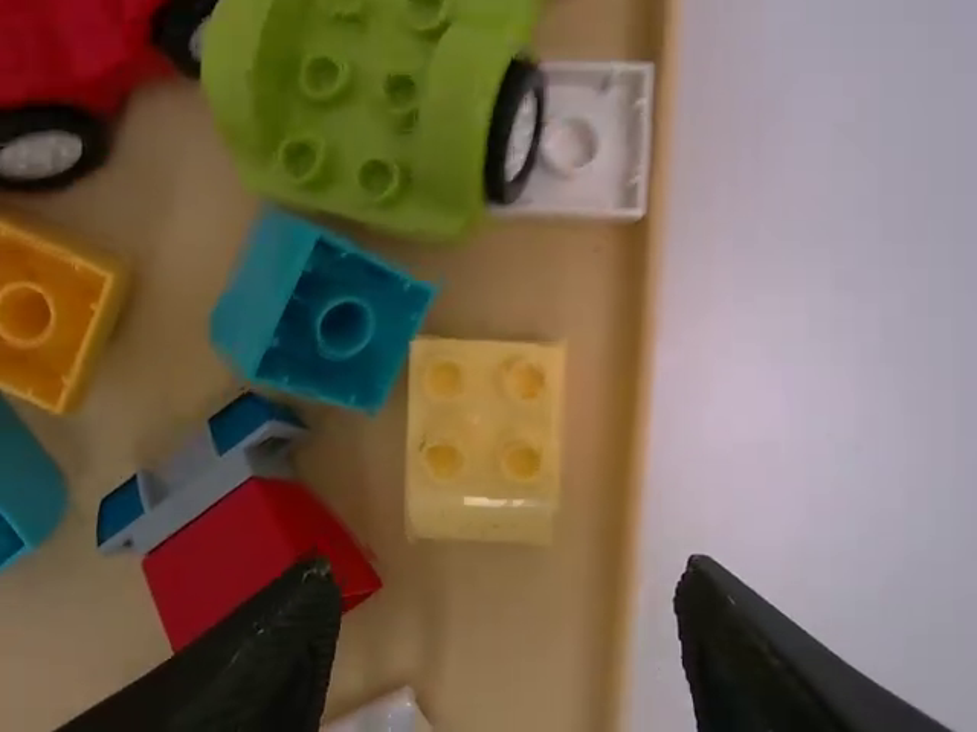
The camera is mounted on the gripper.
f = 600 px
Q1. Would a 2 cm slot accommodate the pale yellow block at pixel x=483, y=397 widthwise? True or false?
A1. false

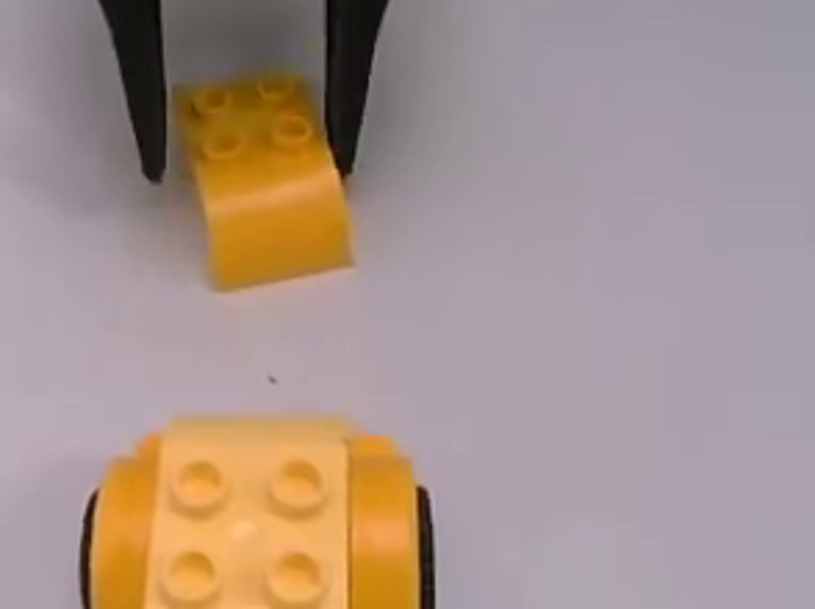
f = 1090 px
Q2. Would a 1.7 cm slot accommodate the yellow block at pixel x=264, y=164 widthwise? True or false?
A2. false

